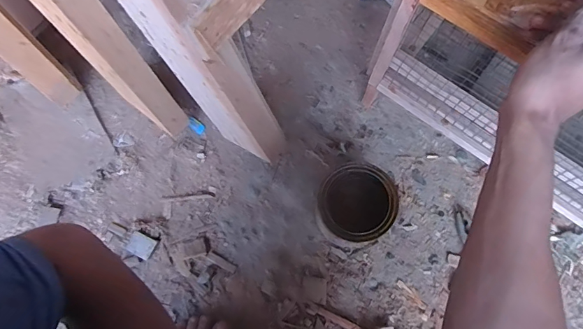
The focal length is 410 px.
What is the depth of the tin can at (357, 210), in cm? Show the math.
Opposite edges: (357, 161), (357, 248)
Actual size ≈ 13.1 cm
Size in the image = 248 - 161 = 87 px
Distance from the camera = focal length * actual size / size in the image = 410 * 13.1 / 87 = 61.7 cm
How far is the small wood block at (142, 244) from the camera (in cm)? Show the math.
Opposite edges: (127, 239), (153, 252)
Actual size ≈ 4.8 cm
Size in the image = sqrt((153 - 127)^2 + (252 - 239)^2) = 29 px
Distance from the camera = focal length * actual size / size in the image = 410 * 4.8 / 29 = 67.9 cm
